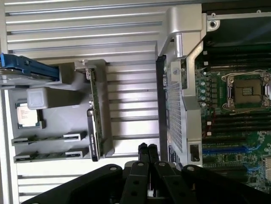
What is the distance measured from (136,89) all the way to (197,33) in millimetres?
189

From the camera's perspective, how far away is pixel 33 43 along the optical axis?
0.361 meters

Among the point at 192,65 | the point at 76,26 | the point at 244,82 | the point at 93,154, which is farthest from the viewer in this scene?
the point at 76,26

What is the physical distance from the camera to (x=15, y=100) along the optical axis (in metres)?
0.355

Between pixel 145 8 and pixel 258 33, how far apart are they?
213 millimetres

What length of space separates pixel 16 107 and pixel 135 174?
0.355 m

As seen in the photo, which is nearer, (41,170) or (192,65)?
(192,65)

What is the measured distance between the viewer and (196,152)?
0.192 m

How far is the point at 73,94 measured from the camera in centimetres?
32.0

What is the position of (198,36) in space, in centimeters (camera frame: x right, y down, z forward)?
(7.2, -7.7, 18.9)

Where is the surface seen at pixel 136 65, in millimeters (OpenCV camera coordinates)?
(2, -82, 354)

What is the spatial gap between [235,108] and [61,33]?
1.312 ft

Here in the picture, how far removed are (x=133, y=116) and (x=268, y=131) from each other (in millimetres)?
279

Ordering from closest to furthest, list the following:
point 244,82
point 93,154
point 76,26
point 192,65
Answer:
point 192,65 → point 93,154 → point 244,82 → point 76,26

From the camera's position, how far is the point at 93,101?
27.9cm

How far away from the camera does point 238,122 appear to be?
1.099 ft

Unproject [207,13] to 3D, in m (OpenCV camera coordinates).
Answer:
(0.081, -0.102, 0.187)

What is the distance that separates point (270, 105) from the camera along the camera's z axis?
0.328 metres

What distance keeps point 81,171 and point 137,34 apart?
1.043ft

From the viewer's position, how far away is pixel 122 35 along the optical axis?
0.353m

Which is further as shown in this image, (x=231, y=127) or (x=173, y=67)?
(x=231, y=127)

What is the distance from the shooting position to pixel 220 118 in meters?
0.335
